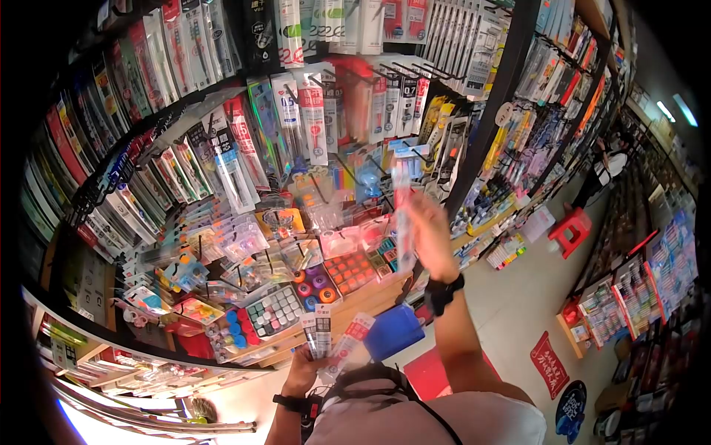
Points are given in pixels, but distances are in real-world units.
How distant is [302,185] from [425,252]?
0.898 feet

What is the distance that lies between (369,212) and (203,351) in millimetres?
768

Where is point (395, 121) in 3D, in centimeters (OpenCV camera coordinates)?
(6.3, -25.2, 45.7)

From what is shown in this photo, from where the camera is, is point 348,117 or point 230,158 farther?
point 348,117

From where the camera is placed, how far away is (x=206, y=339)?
0.623 m

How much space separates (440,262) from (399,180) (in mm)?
153

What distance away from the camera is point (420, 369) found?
54.21 inches

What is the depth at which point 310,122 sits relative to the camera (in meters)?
0.350

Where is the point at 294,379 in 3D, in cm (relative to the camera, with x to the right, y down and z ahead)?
(-16.0, 31.6, 41.1)

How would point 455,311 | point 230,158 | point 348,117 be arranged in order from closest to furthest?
point 230,158, point 455,311, point 348,117

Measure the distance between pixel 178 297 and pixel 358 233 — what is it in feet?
1.644

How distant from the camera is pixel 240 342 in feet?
2.073

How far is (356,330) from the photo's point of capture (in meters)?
0.491

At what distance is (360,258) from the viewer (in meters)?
0.840

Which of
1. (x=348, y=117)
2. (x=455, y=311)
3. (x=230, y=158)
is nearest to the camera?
(x=230, y=158)

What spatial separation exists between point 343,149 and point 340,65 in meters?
0.208

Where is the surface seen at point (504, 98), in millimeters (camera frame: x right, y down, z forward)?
(225, -224, 275)

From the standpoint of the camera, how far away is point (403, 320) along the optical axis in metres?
1.239

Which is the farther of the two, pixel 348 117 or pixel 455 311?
pixel 348 117

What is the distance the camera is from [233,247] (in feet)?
1.238

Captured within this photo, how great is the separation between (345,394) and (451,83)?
72.7 cm

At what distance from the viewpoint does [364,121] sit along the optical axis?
40.2cm
